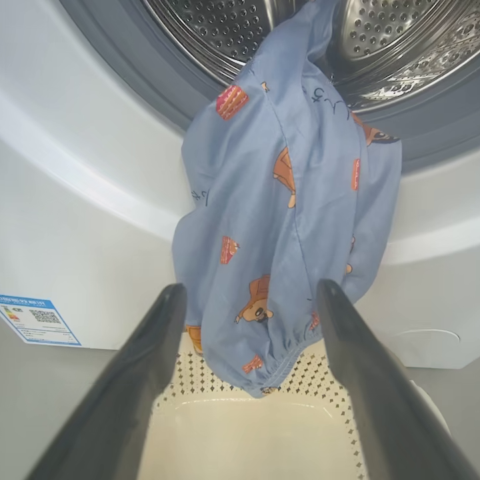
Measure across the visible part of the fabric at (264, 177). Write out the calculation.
True span ≈ 14.9 cm
Edges: (196, 117), (374, 275)
Apparent span = √((374 - 196)² + (275 - 117)²) = 238 px
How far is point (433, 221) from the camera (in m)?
0.24
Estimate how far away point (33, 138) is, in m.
0.19
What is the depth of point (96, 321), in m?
0.33
